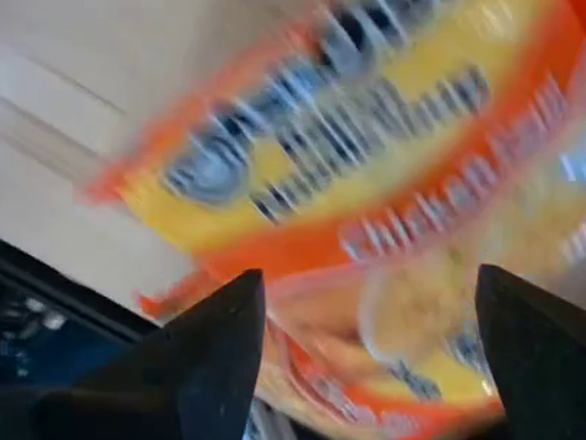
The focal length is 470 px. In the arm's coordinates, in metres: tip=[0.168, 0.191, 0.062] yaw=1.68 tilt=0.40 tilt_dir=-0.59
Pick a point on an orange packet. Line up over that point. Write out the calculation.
Orange packet: pixel (413, 197)
Spot straight below the gripper: (386, 230)
Offset right in the picture ≈ 0.006 m
Offset up in the picture ≈ 0.009 m
Picture right, in the arm's axes = (cos(yaw), sin(yaw)) = (cos(1.68), sin(1.68)) = (-0.109, 0.994)
Picture up, in the arm's axes = (-sin(yaw), cos(yaw)) = (-0.994, -0.109)
Move = offset right × picture right + offset up × picture up = 0.006 × (-0.109, 0.994) + 0.009 × (-0.994, -0.109) = (-0.010, 0.005) m
Goal = tip + move = (0.168, 0.191) + (-0.010, 0.005) = (0.158, 0.196) m
Length of the move = √((-0.010)² + 0.005²) = 0.011 m
Lined up to begin with (within 0.02 m)? 0.011 < 0.02, so yes
